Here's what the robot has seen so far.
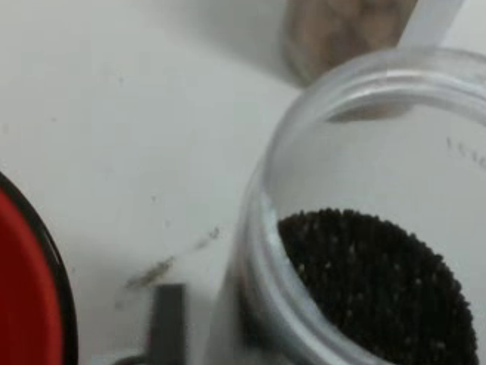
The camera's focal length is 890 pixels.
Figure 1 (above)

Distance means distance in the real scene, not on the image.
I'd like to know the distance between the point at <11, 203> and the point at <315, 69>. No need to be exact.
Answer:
About 14cm
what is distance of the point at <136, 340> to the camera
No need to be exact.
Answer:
About 31cm
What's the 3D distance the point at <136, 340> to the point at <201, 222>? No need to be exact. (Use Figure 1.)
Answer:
About 5cm
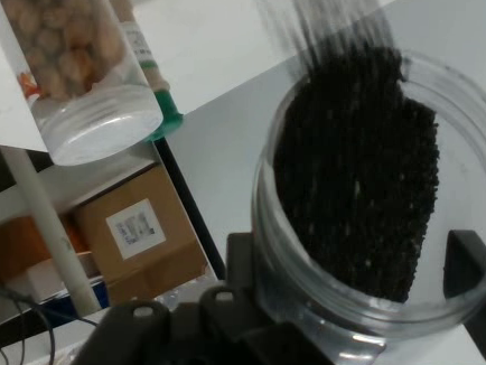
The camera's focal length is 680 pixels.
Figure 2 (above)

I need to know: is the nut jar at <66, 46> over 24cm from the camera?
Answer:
Yes
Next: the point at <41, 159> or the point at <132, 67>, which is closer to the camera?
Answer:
The point at <132, 67>
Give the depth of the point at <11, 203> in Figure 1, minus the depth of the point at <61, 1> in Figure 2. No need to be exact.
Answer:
-9cm
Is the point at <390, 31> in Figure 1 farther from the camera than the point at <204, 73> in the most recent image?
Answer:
No
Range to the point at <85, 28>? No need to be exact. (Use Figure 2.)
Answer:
About 36cm
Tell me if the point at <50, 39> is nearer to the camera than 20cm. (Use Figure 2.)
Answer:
No
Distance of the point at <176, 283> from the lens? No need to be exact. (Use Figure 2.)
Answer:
About 135cm
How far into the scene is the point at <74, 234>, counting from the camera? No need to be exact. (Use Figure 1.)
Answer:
About 33cm
